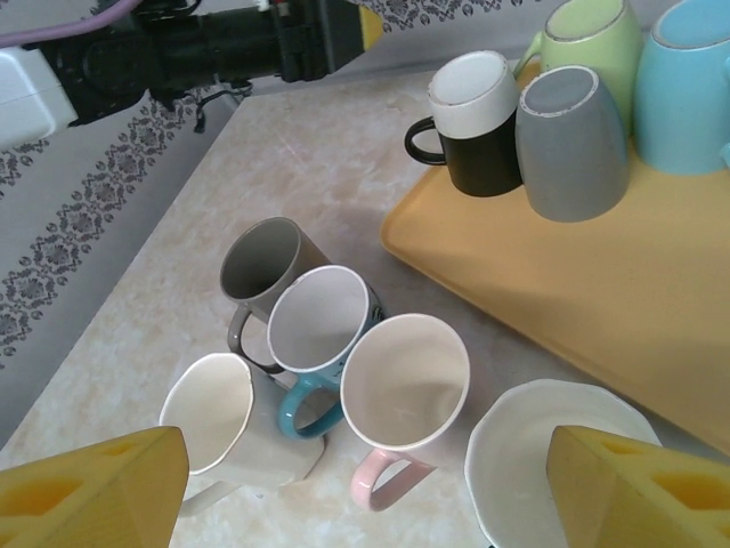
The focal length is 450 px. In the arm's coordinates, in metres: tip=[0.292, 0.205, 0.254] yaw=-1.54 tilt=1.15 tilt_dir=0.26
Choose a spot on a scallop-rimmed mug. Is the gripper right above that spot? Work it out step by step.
Scallop-rimmed mug: at (509, 462)
Where the gripper would land: (517, 531)
Gap right in the image ≈ 0.001 m
Gap up in the image ≈ 0.029 m
Image right, in the arm's axes = (cos(yaw), sin(yaw)) = (cos(-1.54), sin(-1.54)) = (0.031, -1.000)
Image up, in the arm's axes = (-sin(yaw), cos(yaw)) = (1.000, 0.031)
Move = gap right · image right + gap up · image up = 0.001 · (0.031, -1.000) + 0.029 · (1.000, 0.031) = (0.029, 0.000) m
New position = tip + move = (0.292, 0.205) + (0.029, 0.000) = (0.321, 0.205) m
Length of the move = √(0.029² + 0.000²) = 0.029 m
Lined up (within 0.02 m)? 0.029 ≥ 0.02, so no
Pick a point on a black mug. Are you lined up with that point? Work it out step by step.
Black mug: at (473, 126)
Where the gripper would land: (517, 531)
Gap right in the image ≈ 0.023 m, after correcting for the viewing angle (in raw pixels, the point is left of the landing spot)
Gap up in the image ≈ 0.292 m
Image right, in the arm's axes = (cos(yaw), sin(yaw)) = (cos(-1.54), sin(-1.54)) = (0.031, -1.000)
Image up, in the arm's axes = (-sin(yaw), cos(yaw)) = (1.000, 0.031)
Move = gap right · image right + gap up · image up = 0.023 · (0.031, -1.000) + 0.292 · (1.000, 0.031) = (0.293, -0.014) m
New position = tip + move = (0.292, 0.205) + (0.293, -0.014) = (0.585, 0.191) m
Length of the move = √(0.293² + (-0.014)²) = 0.293 m
Lined up (within 0.02 m)? 0.293 ≥ 0.02, so no
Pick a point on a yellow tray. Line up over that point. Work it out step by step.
Yellow tray: at (639, 274)
Where the gripper would land: (517, 531)
Gap right in the image ≈ 0.102 m
Gap up in the image ≈ 0.168 m
Image right, in the arm's axes = (cos(yaw), sin(yaw)) = (cos(-1.54), sin(-1.54)) = (0.031, -1.000)
Image up, in the arm's axes = (-sin(yaw), cos(yaw)) = (1.000, 0.031)
Move = gap right · image right + gap up · image up = 0.102 · (0.031, -1.000) + 0.168 · (1.000, 0.031) = (0.171, -0.097) m
New position = tip + move = (0.292, 0.205) + (0.171, -0.097) = (0.463, 0.108) m
Length of the move = √(0.171² + (-0.097)²) = 0.197 m
Lined up already (within 0.02 m)? 0.197 ≥ 0.02, so no
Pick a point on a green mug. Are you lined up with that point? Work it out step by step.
Green mug: at (582, 40)
Where the gripper would land: (517, 531)
Gap right in the image ≈ 0.115 m
Gap up in the image ≈ 0.308 m
Image right, in the arm's axes = (cos(yaw), sin(yaw)) = (cos(-1.54), sin(-1.54)) = (0.031, -1.000)
Image up, in the arm's axes = (-sin(yaw), cos(yaw)) = (1.000, 0.031)
Move = gap right · image right + gap up · image up = 0.115 · (0.031, -1.000) + 0.308 · (1.000, 0.031) = (0.312, -0.105) m
New position = tip + move = (0.292, 0.205) + (0.312, -0.105) = (0.604, 0.100) m
Length of the move = √(0.312² + (-0.105)²) = 0.329 m
Lined up (within 0.02 m)? 0.329 ≥ 0.02, so no
